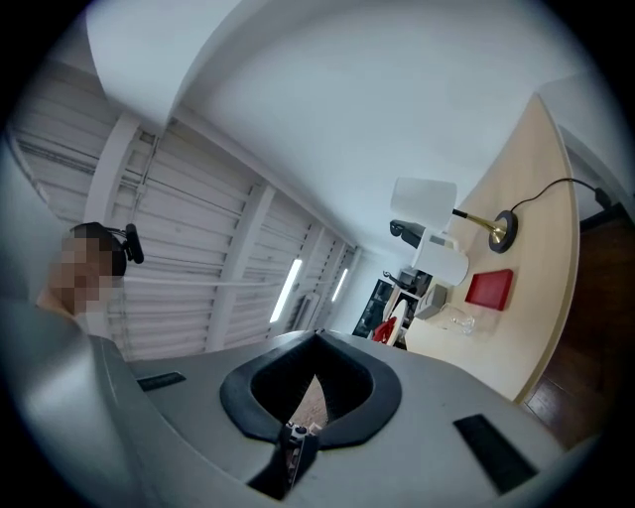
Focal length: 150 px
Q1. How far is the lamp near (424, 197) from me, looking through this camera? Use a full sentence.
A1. The z-distance from the camera to the lamp near (424, 197) is 0.37 meters.

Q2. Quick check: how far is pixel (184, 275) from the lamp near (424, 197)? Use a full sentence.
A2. A string stretched from pixel (184, 275) to the lamp near (424, 197) would measure 2.47 meters.

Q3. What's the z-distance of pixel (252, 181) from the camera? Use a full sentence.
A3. The camera sees pixel (252, 181) at a depth of 1.95 meters.

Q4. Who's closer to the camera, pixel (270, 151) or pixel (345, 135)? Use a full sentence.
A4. Checking pixel (270, 151) against pixel (345, 135), the one with less depth is pixel (345, 135).

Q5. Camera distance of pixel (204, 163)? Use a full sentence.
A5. Relative to the camera, pixel (204, 163) sits at a depth of 1.34 meters.

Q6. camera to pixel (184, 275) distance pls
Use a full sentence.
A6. From where the picture was taken, pixel (184, 275) is about 1.60 meters away.

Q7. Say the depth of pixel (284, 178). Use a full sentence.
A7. Looking through the camera, pixel (284, 178) is about 1.82 meters away.

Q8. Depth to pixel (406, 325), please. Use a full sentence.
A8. Pixel (406, 325) sits 1.86 meters from the camera.

